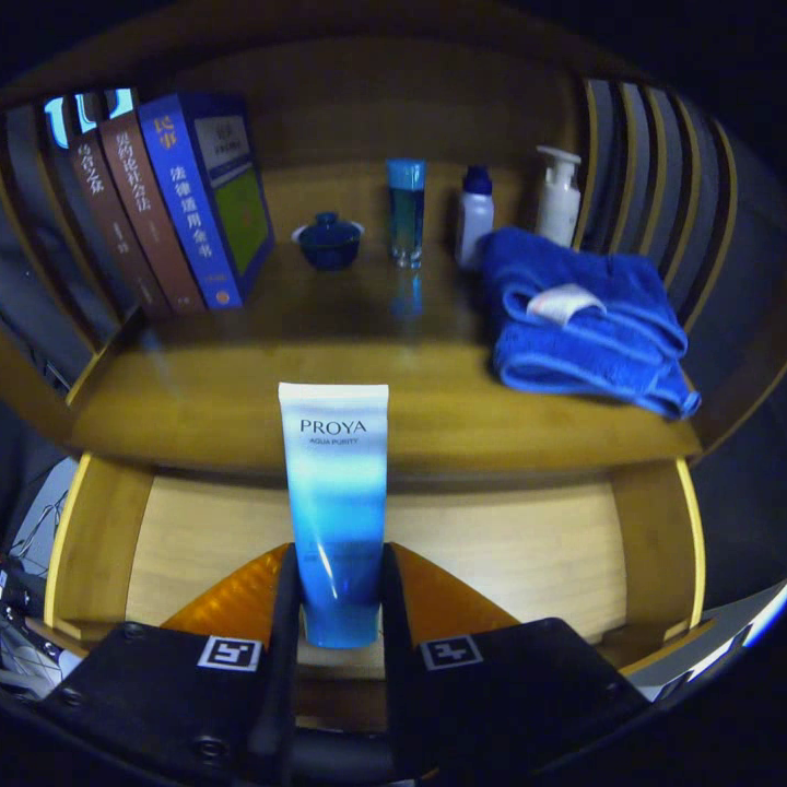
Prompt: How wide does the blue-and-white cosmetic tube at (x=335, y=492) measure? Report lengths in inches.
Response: 1.4 in

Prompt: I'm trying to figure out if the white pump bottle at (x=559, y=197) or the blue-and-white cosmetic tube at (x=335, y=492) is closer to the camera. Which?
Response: The blue-and-white cosmetic tube

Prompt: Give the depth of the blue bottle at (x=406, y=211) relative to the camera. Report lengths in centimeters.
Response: 29.1 cm

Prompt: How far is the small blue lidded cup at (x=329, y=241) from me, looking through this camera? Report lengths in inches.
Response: 12.4 in

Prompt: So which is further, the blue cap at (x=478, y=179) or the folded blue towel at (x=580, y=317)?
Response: The blue cap

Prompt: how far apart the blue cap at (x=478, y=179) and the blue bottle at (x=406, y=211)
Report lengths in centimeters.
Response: 8.2 cm

